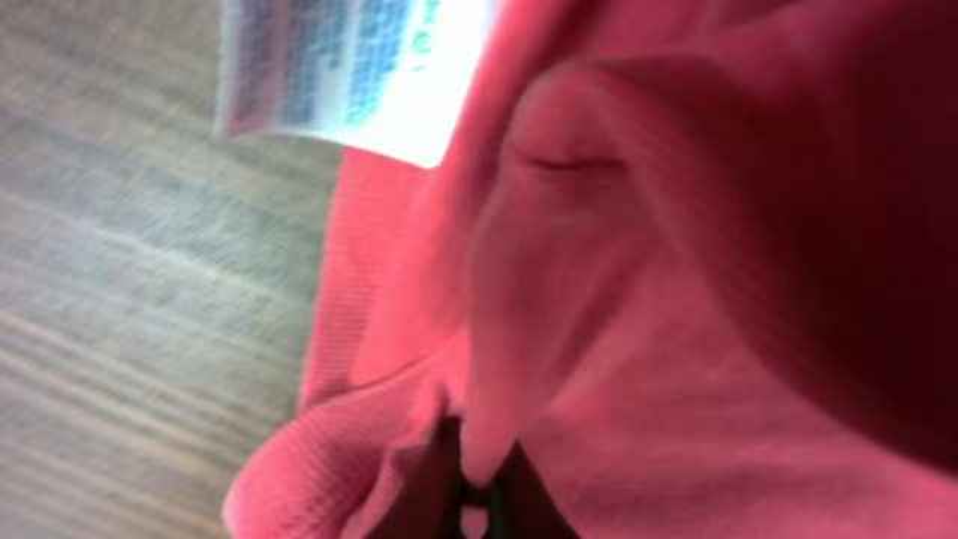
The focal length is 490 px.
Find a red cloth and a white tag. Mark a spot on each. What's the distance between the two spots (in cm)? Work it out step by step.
Red cloth: at (650, 289), depth ≈ 9.0 cm
White tag: at (348, 69), depth ≈ 7.6 cm
Difference across the image ≈ 6.3 cm
Depth difference = 9.0 - 7.6 = 1.4 cm
Total distance = √(difference across the image² + depth difference²) = √(6.3² + 1.4²) = 6.5 cm
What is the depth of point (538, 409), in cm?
10.0
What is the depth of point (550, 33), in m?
0.074
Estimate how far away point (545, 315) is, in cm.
9.2
